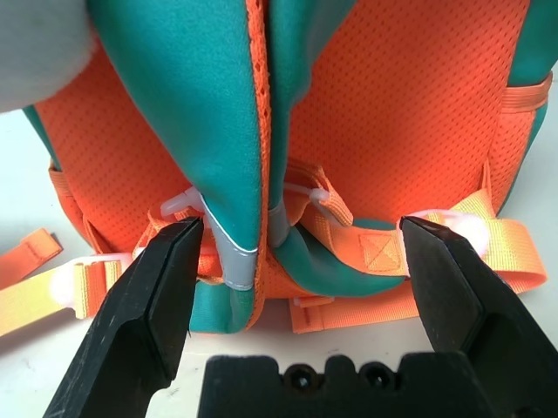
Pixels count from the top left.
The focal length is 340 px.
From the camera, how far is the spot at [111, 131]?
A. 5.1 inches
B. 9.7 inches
A.

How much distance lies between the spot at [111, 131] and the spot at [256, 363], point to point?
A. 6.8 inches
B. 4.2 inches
B.

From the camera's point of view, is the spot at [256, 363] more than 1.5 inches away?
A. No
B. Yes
B.

